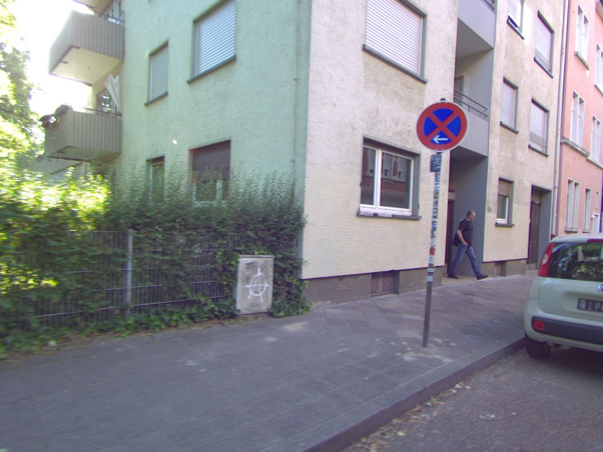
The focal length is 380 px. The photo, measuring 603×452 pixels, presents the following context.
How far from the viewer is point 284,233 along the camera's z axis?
19.1ft

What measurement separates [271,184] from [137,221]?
250 centimetres

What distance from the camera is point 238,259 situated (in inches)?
200

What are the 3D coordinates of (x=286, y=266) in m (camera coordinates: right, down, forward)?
(-0.24, 0.59, 5.80)

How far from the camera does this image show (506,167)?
11.8 metres

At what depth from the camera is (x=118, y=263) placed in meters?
4.23

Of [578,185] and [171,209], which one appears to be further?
[578,185]

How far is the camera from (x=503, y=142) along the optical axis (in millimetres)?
11546

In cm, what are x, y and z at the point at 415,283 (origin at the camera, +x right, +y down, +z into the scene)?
(247, 120, 841)

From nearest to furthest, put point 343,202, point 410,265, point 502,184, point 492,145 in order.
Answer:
point 343,202 → point 410,265 → point 492,145 → point 502,184

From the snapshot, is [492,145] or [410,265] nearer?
[410,265]

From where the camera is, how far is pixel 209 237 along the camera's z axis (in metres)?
4.98

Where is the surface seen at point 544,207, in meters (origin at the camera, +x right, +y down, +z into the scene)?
(9.29, -0.66, 14.94)

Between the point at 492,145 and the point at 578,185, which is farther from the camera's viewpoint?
the point at 578,185

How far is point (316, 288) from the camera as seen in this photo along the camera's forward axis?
6154 mm

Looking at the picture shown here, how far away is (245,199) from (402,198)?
3822 mm

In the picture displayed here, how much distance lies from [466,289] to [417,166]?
115 inches

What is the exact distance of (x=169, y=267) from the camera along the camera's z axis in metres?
4.54

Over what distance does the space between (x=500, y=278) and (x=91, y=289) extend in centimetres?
1041

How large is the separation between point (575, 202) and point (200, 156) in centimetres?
1691

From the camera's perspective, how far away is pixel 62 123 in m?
10.9

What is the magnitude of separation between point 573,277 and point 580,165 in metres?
16.6

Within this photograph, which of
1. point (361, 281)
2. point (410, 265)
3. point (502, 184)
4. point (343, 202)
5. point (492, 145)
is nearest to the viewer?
point (343, 202)
